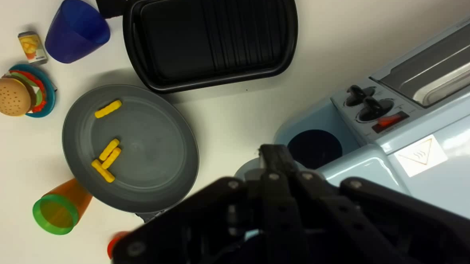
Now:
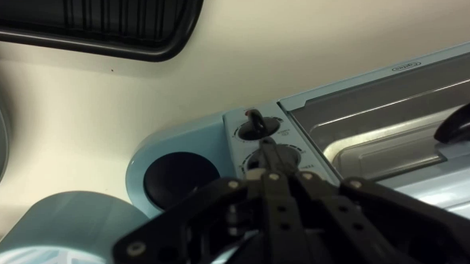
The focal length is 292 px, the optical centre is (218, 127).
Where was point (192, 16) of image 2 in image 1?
[292, 38]
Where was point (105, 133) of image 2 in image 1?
[250, 133]
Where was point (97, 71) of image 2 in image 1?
[238, 93]
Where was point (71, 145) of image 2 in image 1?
[230, 146]
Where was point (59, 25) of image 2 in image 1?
[211, 72]
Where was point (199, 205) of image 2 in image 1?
on the gripper
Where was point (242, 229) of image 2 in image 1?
on the gripper
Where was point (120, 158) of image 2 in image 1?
hidden
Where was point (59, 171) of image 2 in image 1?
[225, 166]
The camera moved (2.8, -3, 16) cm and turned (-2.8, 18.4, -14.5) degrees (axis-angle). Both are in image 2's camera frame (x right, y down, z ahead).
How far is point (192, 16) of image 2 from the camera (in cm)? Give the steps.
In image 1: (292, 38)
Lens distortion: small
Without the rotation = (292, 38) rotated by (2.8, -18.4, 14.5) degrees = (219, 35)
Shift in x = 219 - 192 = 27 px
Pixels from centre = 219 - 218 = 1 px
Depth = (focal length * move right - pixels from centre * move ahead) / shift = (292 * 2.8 - 1 * 16) / 27 = (817.6 - 16) / 27 = 801.6 / 27 = 29.7 cm
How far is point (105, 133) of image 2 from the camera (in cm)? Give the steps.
In image 1: (250, 133)
Lens distortion: small
Without the rotation = (250, 133) rotated by (2.8, -18.4, 14.5) degrees = (155, 115)
Shift in x = 155 - 105 = 50 px
Pixels from centre = 155 - 218 = -63 px
Depth = (focal length * move right - pixels from centre * move ahead) / shift = (292 * 2.8 - (-63) * 16) / 50 = (817.6 - (-1008)) / 50 = 1825.6 / 50 = 36.5 cm
